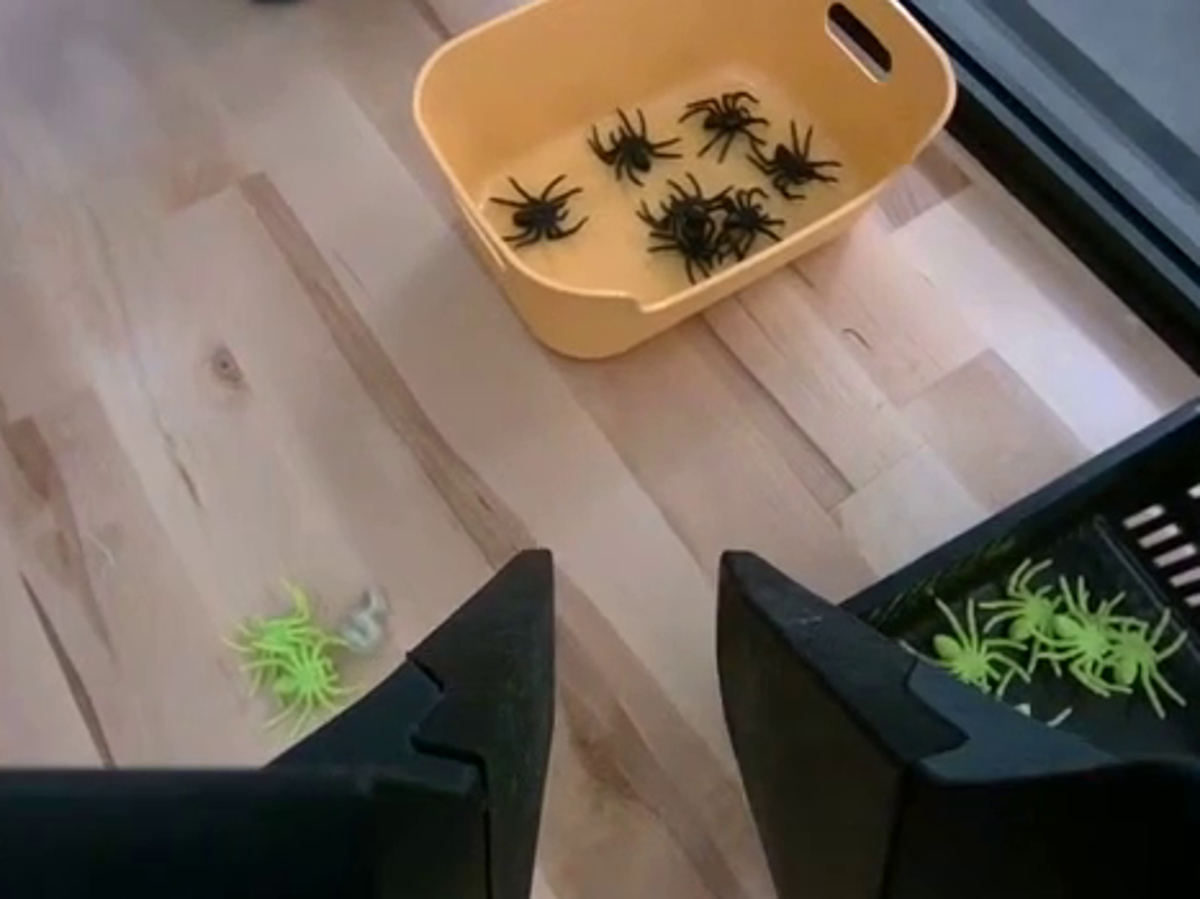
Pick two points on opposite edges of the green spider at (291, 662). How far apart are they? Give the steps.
Actual size ≈ 2.6 cm
Endpoints: (257, 692), (328, 632)
Apparent size = √((328 - 257)² + (692 - 632)²) = 93 px
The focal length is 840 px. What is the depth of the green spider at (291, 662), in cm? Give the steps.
Distance = focal length · actual size / apparent size = 840 · 2.6 / 93 = 23.5 cm
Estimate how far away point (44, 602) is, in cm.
25.1
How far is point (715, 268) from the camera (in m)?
0.289
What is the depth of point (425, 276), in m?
0.294
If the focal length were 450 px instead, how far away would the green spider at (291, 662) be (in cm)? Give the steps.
Distance = focal length · actual size / apparent size = 450 · 2.6 / 93 = 12.6 cm
